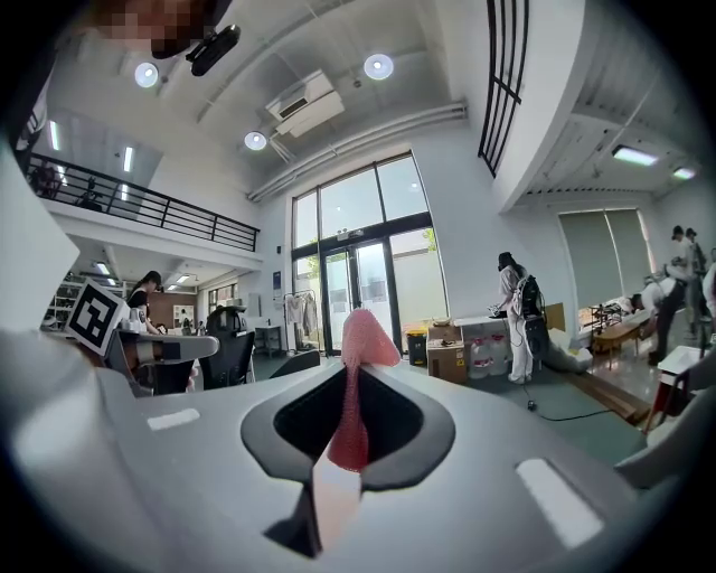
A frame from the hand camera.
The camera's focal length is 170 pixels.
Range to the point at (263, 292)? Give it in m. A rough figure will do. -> The z-distance from the camera to the point at (263, 292) is 4.3 m.
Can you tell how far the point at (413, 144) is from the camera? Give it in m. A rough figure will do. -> The photo places the point at (413, 144) at a depth of 3.0 m.
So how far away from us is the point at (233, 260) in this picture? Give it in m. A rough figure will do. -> The point at (233, 260) has a depth from the camera of 3.8 m.
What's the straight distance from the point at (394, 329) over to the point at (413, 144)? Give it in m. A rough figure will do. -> The vector from the point at (394, 329) to the point at (413, 144) has a length of 3.9 m.
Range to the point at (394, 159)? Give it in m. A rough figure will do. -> The z-distance from the camera to the point at (394, 159) is 3.4 m.
